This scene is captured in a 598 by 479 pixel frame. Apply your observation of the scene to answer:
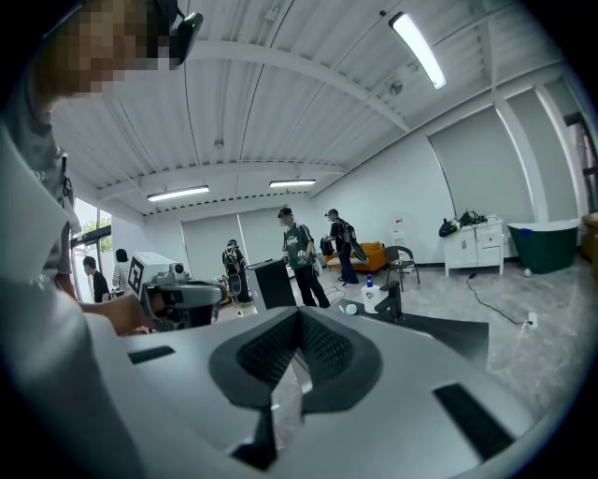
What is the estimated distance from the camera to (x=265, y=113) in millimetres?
1403

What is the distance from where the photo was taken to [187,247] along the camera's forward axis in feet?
11.174

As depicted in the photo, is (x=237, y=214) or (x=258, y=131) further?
(x=237, y=214)

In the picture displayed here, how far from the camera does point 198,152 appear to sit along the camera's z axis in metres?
1.641

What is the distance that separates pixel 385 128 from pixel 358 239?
2.676 m

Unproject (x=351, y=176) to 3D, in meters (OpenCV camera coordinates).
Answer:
(1.348, -1.616, 3.424)

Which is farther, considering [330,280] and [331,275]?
[331,275]

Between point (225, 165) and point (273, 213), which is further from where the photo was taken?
point (273, 213)

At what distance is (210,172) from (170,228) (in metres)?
2.572

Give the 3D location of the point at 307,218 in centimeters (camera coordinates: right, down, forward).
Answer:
(26.2, -69.4, 502.2)

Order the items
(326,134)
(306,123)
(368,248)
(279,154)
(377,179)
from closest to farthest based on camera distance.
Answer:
(306,123) < (326,134) < (279,154) < (377,179) < (368,248)

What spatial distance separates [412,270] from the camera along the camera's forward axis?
234.3cm

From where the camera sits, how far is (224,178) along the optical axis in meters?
2.626

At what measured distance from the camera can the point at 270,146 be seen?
82.05 inches

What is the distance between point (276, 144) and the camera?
2.071 meters

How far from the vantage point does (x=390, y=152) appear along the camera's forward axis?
242.9cm

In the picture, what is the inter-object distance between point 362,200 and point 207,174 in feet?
11.120

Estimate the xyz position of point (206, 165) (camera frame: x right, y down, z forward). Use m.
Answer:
(-1.611, -1.251, 2.011)

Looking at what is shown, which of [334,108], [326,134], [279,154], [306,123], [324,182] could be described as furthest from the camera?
[324,182]

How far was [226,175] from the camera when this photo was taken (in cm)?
229.3

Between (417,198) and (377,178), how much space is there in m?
0.990

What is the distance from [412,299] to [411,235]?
148.9 centimetres

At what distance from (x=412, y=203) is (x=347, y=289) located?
2.167 metres
